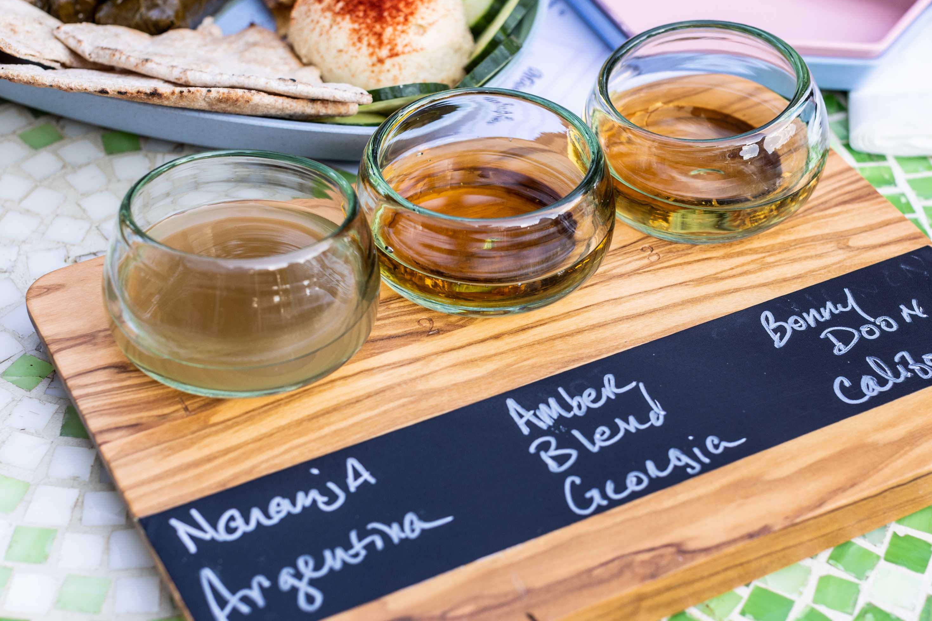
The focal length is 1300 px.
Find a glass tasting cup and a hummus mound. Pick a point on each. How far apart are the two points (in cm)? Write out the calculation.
Glass tasting cup: at (241, 273), depth ≈ 31.3 cm
Hummus mound: at (381, 27), depth ≈ 45.8 cm
Offset across the image ≈ 8.9 cm
Depth offset = 45.8 − 31.3 = 14.5 cm
Total distance = √(offset across the image² + depth offset²) = √(8.9² + 14.5²) = 17.0 cm
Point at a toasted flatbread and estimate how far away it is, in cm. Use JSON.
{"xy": [169, 93], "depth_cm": 40.5}
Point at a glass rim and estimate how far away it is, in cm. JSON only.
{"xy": [506, 92], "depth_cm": 37.4}
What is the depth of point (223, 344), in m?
0.322
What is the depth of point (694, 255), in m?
0.392
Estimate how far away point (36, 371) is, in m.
0.366
